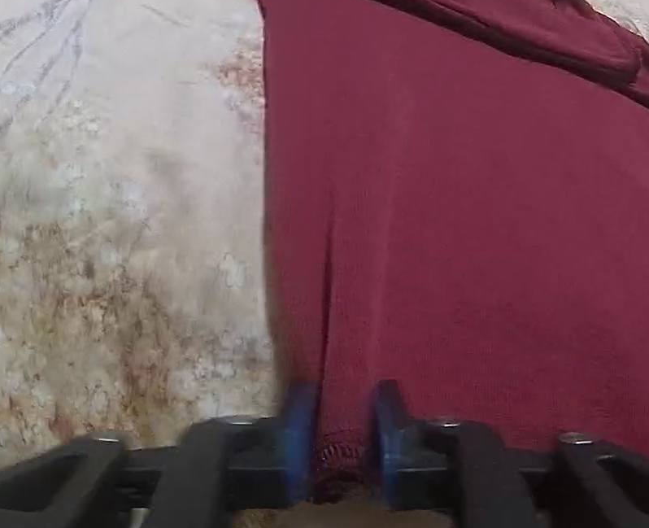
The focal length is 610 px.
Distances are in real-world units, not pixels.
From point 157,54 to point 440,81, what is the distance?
0.15 meters

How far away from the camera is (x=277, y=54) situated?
0.947ft

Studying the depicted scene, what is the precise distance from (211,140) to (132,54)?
0.07m

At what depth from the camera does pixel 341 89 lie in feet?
0.90

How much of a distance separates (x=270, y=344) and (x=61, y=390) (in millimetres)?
68

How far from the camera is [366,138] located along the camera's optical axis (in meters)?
0.25

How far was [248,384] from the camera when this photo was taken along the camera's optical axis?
182mm

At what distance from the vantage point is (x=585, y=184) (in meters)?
0.28

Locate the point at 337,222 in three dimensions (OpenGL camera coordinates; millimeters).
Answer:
(5, 14, -210)

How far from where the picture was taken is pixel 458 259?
0.21 meters

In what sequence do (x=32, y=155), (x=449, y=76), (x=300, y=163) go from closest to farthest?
(x=32, y=155)
(x=300, y=163)
(x=449, y=76)

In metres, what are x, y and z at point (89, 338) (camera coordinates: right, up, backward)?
(-0.074, -0.024, -0.182)

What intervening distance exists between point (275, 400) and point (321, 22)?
0.746 ft

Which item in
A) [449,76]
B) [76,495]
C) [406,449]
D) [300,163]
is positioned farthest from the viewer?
[449,76]

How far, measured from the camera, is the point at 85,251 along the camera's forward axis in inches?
7.52

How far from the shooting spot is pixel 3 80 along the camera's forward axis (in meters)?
0.21

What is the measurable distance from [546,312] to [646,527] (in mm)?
151

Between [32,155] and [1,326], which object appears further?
[32,155]

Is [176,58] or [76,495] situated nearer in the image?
[76,495]

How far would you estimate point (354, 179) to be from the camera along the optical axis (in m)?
0.23

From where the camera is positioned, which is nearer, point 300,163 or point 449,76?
point 300,163

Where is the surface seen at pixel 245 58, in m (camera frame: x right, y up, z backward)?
(-0.039, 0.099, -0.283)

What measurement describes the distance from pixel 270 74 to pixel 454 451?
0.22m
